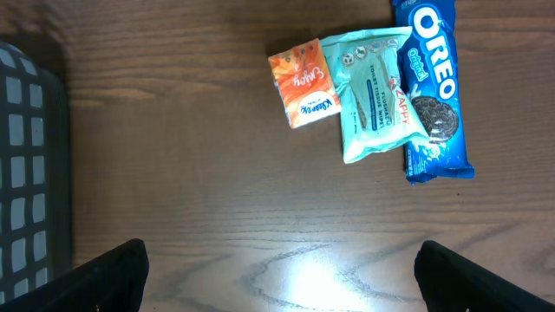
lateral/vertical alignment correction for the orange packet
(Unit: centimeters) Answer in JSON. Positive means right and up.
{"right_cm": 2.3, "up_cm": 1.8}
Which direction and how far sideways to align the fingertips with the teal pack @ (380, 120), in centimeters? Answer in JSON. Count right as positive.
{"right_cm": 9.2}
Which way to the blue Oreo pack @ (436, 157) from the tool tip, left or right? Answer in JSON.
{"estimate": "right"}
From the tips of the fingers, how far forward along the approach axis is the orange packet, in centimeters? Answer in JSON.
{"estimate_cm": 20.4}
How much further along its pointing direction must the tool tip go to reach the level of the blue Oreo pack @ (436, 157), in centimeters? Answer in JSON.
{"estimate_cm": 16.8}
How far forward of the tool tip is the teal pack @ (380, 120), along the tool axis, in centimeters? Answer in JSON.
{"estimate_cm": 17.6}
